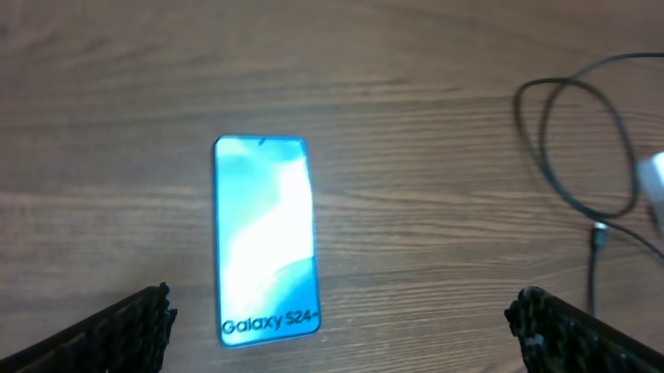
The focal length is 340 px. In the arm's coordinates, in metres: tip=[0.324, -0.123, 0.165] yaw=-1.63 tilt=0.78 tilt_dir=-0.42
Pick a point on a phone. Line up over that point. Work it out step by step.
Phone: pixel (264, 198)
Where the gripper would land: (253, 287)
Error right in the image ≈ 0.003 m
Error up in the image ≈ 0.067 m
Image right, in the arm's axes = (cos(yaw), sin(yaw)) = (cos(-1.63), sin(-1.63)) = (-0.059, -0.998)
Image up, in the arm's axes = (-sin(yaw), cos(yaw)) = (0.998, -0.059)
Move = error right × image right + error up × image up = 0.003 × (-0.059, -0.998) + 0.067 × (0.998, -0.059) = (0.067, -0.007) m
Target = tip + move = (0.324, -0.123) + (0.067, -0.007) = (0.391, -0.130) m
Length of the move = √(0.067² + (-0.007)²) = 0.067 m
Lined up to begin with (within 0.02 m)? 0.067 ≥ 0.02, so no
